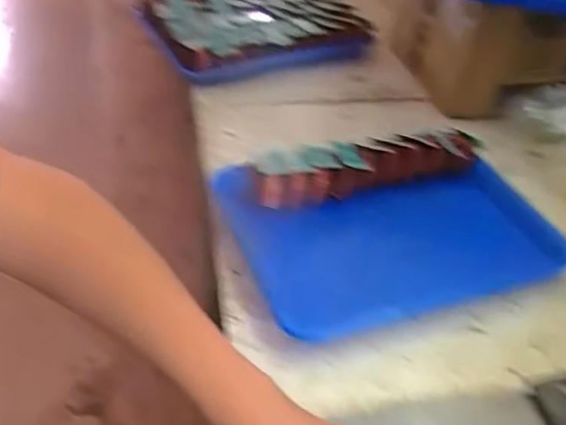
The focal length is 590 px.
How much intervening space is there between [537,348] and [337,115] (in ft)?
1.326

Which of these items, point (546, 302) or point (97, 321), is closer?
point (97, 321)

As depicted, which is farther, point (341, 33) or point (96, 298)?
point (341, 33)

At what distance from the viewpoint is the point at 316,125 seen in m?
0.804

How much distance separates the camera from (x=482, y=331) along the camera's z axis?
558 mm

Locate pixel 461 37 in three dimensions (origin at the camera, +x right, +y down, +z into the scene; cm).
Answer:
(27.3, -26.7, 91.8)

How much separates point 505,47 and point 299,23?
312 mm

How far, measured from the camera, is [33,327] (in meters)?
1.367

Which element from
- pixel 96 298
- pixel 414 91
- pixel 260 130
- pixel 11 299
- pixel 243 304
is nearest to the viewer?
pixel 96 298

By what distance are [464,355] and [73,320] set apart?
1053mm

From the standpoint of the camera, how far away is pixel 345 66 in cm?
92.6

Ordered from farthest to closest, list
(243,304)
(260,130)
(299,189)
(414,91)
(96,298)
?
1. (414,91)
2. (260,130)
3. (299,189)
4. (243,304)
5. (96,298)

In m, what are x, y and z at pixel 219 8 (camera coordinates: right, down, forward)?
(-0.099, -0.320, 0.935)

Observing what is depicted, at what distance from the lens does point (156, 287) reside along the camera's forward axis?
1.334ft

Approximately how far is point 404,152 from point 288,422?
39.5 cm

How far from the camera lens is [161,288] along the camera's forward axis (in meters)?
0.406

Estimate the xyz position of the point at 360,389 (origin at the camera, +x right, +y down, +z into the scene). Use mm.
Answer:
(66, 152, 507)

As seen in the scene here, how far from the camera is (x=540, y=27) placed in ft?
2.770

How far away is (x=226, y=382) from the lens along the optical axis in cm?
39.7

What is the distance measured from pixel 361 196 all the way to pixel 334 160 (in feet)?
0.184

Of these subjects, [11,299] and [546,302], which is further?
[11,299]

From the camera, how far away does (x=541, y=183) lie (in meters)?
0.775

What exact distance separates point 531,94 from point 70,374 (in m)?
1.130
